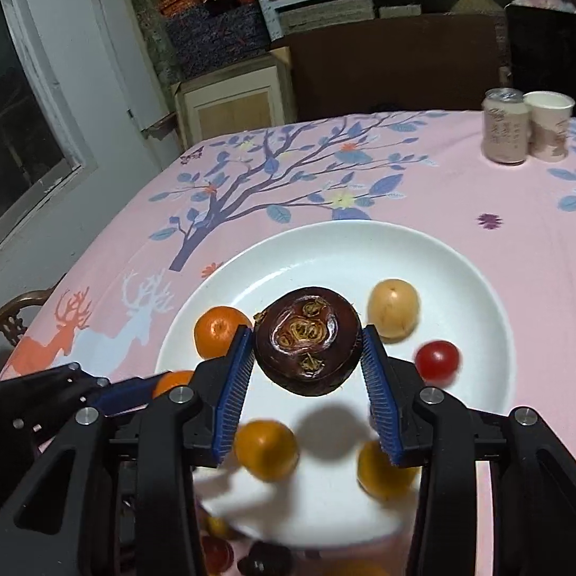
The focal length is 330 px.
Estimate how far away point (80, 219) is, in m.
1.17
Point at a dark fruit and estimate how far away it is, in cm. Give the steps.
Position in the image: (309, 345)
Edge pixels: (255, 343), (361, 340)
Size in the image = sqrt((361 - 255)^2 + (343 - 340)^2) = 106 px
Physical size ≈ 3.9 cm
Depth = focal length * physical size / size in the image = 330 * 3.9 / 106 = 12.1 cm
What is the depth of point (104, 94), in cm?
114.8
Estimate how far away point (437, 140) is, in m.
0.44
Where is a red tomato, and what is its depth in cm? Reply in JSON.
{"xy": [436, 359], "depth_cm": 18.2}
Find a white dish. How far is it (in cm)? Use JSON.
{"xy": [321, 508], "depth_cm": 15.0}
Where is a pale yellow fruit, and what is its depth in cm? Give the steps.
Position in the image: (394, 302)
Edge pixels: (389, 340), (397, 279)
Size in the image = sqrt((397 - 389)^2 + (340 - 279)^2) = 62 px
Physical size ≈ 4.3 cm
Depth = focal length * physical size / size in the image = 330 * 4.3 / 62 = 22.9 cm
